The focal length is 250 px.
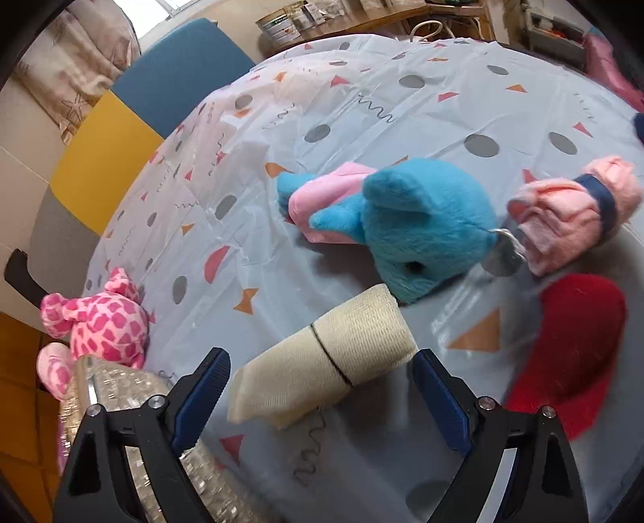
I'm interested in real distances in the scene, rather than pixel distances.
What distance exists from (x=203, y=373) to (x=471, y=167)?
21.0 cm

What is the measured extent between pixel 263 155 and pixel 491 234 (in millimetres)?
225

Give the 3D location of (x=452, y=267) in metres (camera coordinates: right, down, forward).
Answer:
(0.060, -0.006, 0.101)

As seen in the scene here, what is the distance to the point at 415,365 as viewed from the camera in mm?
104

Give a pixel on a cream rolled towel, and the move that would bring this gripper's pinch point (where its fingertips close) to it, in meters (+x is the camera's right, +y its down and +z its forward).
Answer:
(326,362), offset (0.003, 0.002, -0.024)

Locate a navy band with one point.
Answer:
(601, 202)

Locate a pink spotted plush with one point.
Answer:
[97, 318]

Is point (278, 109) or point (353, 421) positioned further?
point (278, 109)

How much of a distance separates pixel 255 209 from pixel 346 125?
0.422ft

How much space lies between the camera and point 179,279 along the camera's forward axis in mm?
239

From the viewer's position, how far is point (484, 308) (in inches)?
4.46

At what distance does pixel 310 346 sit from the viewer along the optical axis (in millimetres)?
110

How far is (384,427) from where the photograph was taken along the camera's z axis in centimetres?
11.2

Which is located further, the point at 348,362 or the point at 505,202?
the point at 505,202

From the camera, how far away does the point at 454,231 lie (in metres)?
0.082

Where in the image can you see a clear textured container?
[121, 394]

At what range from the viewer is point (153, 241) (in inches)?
13.53

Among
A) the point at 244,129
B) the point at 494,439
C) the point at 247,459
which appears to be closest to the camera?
the point at 494,439

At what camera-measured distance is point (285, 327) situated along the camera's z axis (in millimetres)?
160

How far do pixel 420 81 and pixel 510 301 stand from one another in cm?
26.5

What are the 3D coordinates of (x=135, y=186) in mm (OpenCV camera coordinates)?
(-478, -245, 474)

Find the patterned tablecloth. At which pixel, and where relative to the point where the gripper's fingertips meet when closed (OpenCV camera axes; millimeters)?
[362,121], offset (44, -198, 82)
